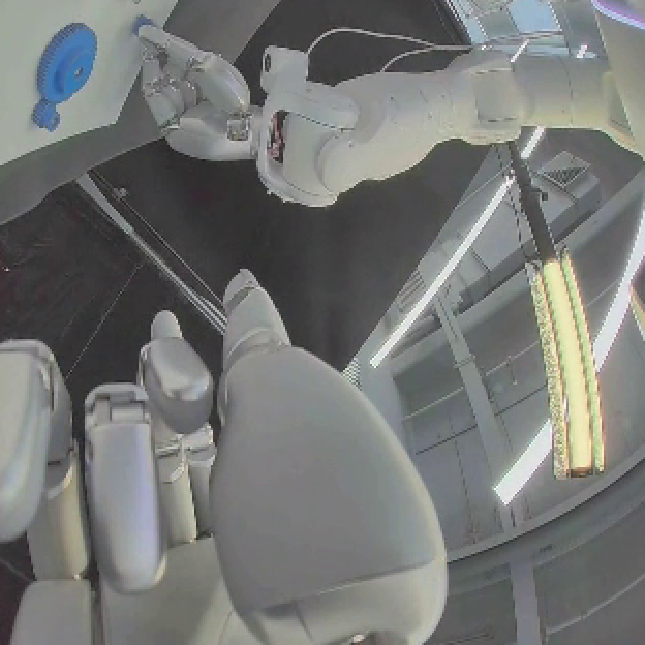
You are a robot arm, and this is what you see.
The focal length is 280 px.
Seen from the camera, point (437, 451) lies at a depth of 2.54 m.
Seen from the camera, point (472, 526) lies at a depth of 1.98 m.
Seen from the camera, point (433, 375) lies at a depth of 2.97 m.
Seen from the camera, point (422, 207) lies at a depth of 1.43 m.
Seen from the camera, point (156, 280) lies at a depth of 0.79 m.
Seen from the camera, point (385, 207) lies at a depth of 1.35 m.
Point (391, 265) is at a depth of 1.48 m.
